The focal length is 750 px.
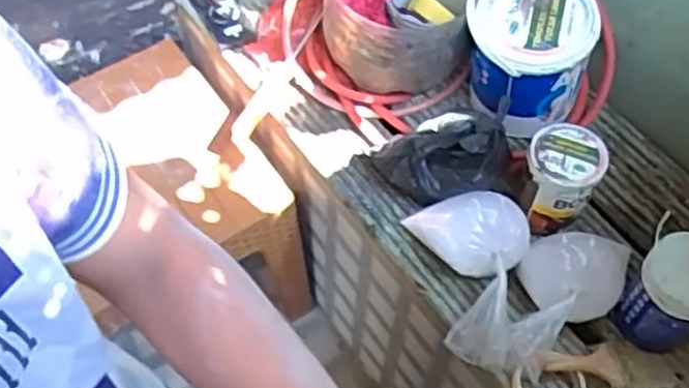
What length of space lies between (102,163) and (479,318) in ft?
2.466

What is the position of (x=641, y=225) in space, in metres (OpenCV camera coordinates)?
(0.475, 0.050, 1.200)

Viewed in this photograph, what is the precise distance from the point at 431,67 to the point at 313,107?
0.208 m

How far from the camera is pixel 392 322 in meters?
1.296

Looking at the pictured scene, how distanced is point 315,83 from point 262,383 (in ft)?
2.916

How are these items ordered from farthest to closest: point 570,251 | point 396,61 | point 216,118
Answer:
point 216,118
point 396,61
point 570,251

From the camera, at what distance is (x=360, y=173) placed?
1.203 meters

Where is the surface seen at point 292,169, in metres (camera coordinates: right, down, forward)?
(-0.092, -0.044, 1.318)

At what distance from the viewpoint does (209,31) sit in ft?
4.309

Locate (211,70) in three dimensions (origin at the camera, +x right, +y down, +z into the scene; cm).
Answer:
(-24.9, -23.1, 139.8)

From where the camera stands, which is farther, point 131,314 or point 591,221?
point 591,221

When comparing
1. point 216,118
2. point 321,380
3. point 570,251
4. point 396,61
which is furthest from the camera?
point 216,118

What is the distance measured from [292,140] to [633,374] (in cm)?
63.0

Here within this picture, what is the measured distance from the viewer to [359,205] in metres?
1.184

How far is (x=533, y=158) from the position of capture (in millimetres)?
1070

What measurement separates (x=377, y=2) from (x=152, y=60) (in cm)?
47.2

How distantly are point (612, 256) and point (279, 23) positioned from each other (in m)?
0.661

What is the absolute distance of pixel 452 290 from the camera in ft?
3.631

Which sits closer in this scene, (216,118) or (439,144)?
(439,144)

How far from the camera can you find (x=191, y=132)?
133.1 centimetres

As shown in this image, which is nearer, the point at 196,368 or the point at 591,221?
the point at 196,368

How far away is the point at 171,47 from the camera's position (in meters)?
1.430

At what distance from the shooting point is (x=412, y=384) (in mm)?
1336
